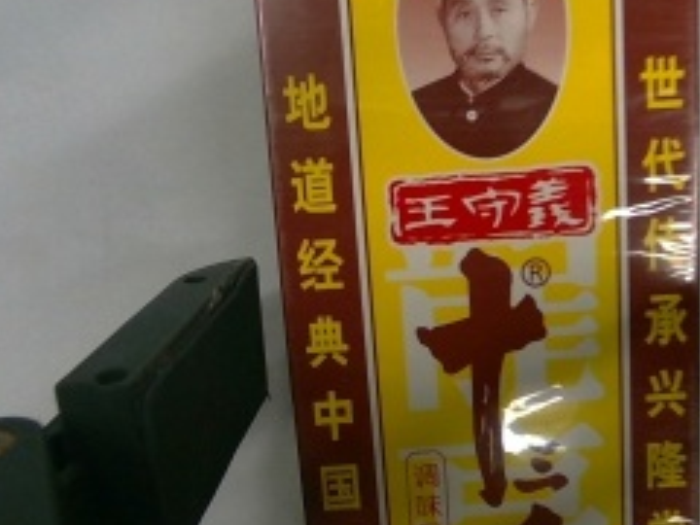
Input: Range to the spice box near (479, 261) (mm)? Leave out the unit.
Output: 87
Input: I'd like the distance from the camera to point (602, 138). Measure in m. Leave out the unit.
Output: 0.082
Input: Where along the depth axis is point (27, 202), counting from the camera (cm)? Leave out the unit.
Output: 12.1
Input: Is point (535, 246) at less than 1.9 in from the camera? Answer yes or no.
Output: No
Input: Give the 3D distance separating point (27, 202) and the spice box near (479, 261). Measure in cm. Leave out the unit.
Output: 8.3
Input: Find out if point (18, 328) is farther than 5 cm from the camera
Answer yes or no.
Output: Yes
